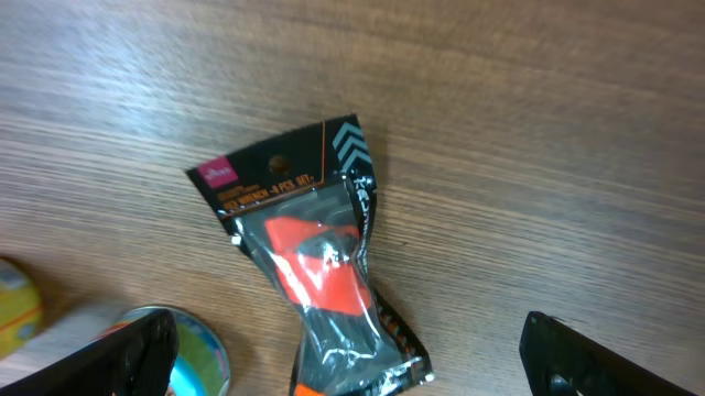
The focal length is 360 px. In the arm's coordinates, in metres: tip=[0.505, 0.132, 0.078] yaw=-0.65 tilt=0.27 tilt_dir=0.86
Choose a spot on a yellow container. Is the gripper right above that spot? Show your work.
Yellow container: at (20, 301)
Going straight down, the gripper lands at: (347, 248)
Error right in the picture ~ -0.164 m
Error up in the picture ~ -0.032 m
Picture right, in the arm's axes = (cos(yaw), sin(yaw)) = (cos(-0.65), sin(-0.65)) = (0.796, -0.605)
Picture up, in the arm's axes = (-sin(yaw), cos(yaw)) = (0.605, 0.796)
Move = error right * picture right + error up * picture up = -0.164 * (0.796, -0.605) + (-0.032) * (0.605, 0.796) = (-0.150, 0.074) m
Target = tip + move = (0.505, 0.132) + (-0.150, 0.074) = (0.355, 0.206) m
Distance to move = sqrt((-0.150)**2 + 0.074**2) = 0.167 m
Lined up (within 0.02 m)? 0.167 >= 0.02, so no
